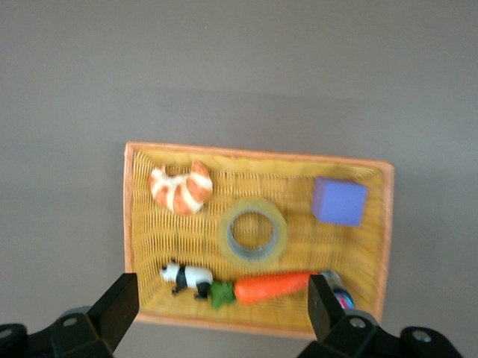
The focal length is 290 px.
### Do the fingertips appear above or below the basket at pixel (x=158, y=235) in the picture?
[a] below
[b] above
[a] below

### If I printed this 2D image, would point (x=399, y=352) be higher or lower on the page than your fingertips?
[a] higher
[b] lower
[b] lower

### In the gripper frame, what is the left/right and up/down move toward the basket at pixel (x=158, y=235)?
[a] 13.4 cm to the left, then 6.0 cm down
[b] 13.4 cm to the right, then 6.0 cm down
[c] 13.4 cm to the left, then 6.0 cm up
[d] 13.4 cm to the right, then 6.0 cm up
[a] 13.4 cm to the left, then 6.0 cm down

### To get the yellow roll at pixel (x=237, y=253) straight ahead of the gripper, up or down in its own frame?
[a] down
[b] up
[a] down

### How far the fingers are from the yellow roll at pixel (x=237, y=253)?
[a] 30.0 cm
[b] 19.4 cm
[a] 30.0 cm

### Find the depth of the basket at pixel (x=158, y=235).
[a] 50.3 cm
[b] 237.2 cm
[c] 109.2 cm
[a] 50.3 cm

